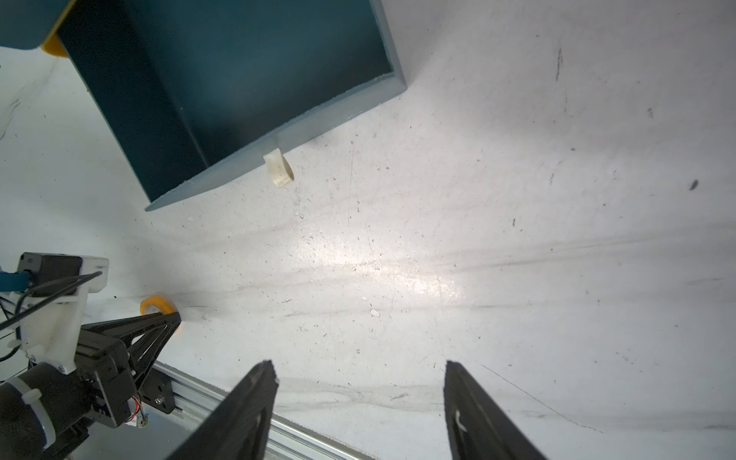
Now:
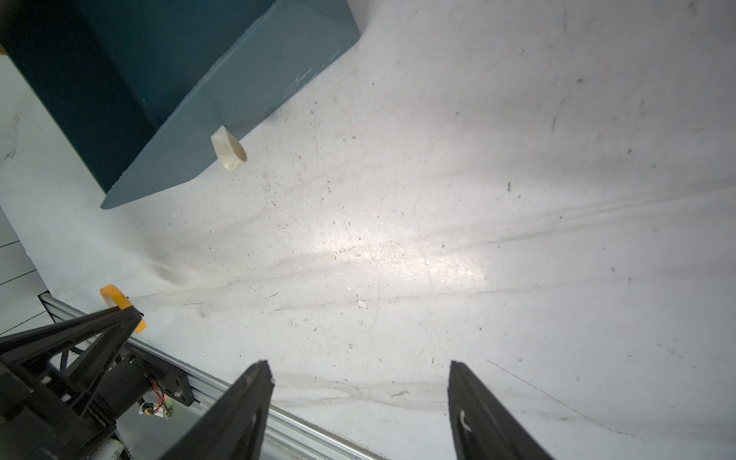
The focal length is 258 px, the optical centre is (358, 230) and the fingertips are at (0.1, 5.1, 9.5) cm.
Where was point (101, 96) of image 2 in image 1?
[147, 103]
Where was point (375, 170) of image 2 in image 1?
[403, 197]
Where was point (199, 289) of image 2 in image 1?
[204, 292]
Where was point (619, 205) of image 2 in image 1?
[594, 243]
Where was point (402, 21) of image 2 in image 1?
[442, 84]
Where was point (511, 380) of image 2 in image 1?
[501, 382]
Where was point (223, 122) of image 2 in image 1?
[278, 145]
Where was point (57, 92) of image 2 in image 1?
[111, 98]
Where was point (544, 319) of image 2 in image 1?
[532, 331]
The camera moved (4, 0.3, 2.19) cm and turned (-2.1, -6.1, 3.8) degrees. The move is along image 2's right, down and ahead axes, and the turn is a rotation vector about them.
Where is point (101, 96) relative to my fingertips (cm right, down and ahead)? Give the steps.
Match in image 1: (147, 103)
Lens distortion: small
Corrected for the turn = (147, 103) rotated by (2.1, 6.1, -3.8) degrees = (179, 114)
Disparity in x = 179 - 101 = 78 px
Pixels from centre = 179 - 358 = -179 px
Depth = (focal length * move right - pixels from centre * move ahead) / disparity = (258 * 4 - (-179) * 2.19) / 78 = (1032 - (-392.01)) / 78 = 1424.01 / 78 = 18.3 cm
Right of the camera: about -18.3 cm
Down from the camera: about -8.9 cm
Offset = (right, down, depth) - fingertips = (-18.3, -8.9, 18.3) - (0.1, 5.1, 9.5) = (-18.4, -14.0, 8.8) cm
Between the fingers? no
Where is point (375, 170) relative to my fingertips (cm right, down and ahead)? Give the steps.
Match in image 1: (403, 197)
Lens distortion: small
Corrected for the turn = (403, 197) rotated by (2.1, 6.1, -3.8) degrees = (430, 182)
Disparity in x = 430 - 375 = 55 px
Pixels from centre = 430 - 358 = 72 px
Depth = (focal length * move right - pixels from centre * move ahead) / disparity = (258 * 4 - 72 * 2.19) / 55 = (1032 - 157.68) / 55 = 874.32 / 55 = 15.9 cm
Right of the camera: about 1.1 cm
Down from the camera: about -3.5 cm
Offset = (right, down, depth) - fingertips = (1.1, -3.5, 15.9) - (0.1, 5.1, 9.5) = (1.0, -8.6, 6.4) cm
Between the fingers? no
